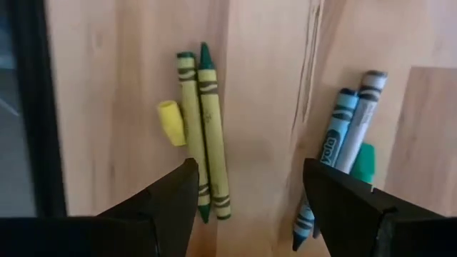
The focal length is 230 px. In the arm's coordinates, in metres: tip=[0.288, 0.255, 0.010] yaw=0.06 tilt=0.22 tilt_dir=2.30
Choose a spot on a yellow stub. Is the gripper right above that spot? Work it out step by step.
Yellow stub: at (172, 122)
Going straight down, the gripper lands at: (256, 159)
Error right in the image ≈ -0.042 m
Error up in the image ≈ 0.020 m
Image right, in the arm's axes = (cos(yaw), sin(yaw)) = (cos(0.06), sin(0.06)) = (0.998, 0.060)
Image up, in the arm's axes = (-sin(yaw), cos(yaw)) = (-0.060, 0.998)
Move = error right × image right + error up × image up = -0.042 × (0.998, 0.060) + 0.020 × (-0.060, 0.998) = (-0.043, 0.017) m
Target = tip + move = (0.288, 0.255) + (-0.043, 0.017) = (0.245, 0.272) m
Distance to move = √((-0.043)² + 0.017²) = 0.046 m
Lined up (within 0.02 m)? 0.046 ≥ 0.02, so no
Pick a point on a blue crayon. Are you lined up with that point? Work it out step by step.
Blue crayon: at (348, 98)
Going straight down, the gripper lands at: (256, 159)
Error right in the image ≈ 0.041 m
Error up in the image ≈ 0.033 m
Image right, in the arm's axes = (cos(yaw), sin(yaw)) = (cos(0.06), sin(0.06)) = (0.998, 0.060)
Image up, in the arm's axes = (-sin(yaw), cos(yaw)) = (-0.060, 0.998)
Move = error right × image right + error up × image up = 0.041 × (0.998, 0.060) + 0.033 × (-0.060, 0.998) = (0.039, 0.035) m
Target = tip + move = (0.288, 0.255) + (0.039, 0.035) = (0.327, 0.290) m
Distance to move = √(0.039² + 0.035²) = 0.052 m
Lined up (within 0.02 m)? 0.052 ≥ 0.02, so no
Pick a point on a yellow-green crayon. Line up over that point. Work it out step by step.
Yellow-green crayon: at (207, 71)
Going straight down, the gripper lands at: (256, 159)
Error right in the image ≈ -0.024 m
Error up in the image ≈ 0.045 m
Image right, in the arm's axes = (cos(yaw), sin(yaw)) = (cos(0.06), sin(0.06)) = (0.998, 0.060)
Image up, in the arm's axes = (-sin(yaw), cos(yaw)) = (-0.060, 0.998)
Move = error right × image right + error up × image up = -0.024 × (0.998, 0.060) + 0.045 × (-0.060, 0.998) = (-0.027, 0.043) m
Target = tip + move = (0.288, 0.255) + (-0.027, 0.043) = (0.261, 0.298) m
Distance to move = √((-0.027)² + 0.043²) = 0.051 m
Lined up already (within 0.02 m)? 0.051 ≥ 0.02, so no
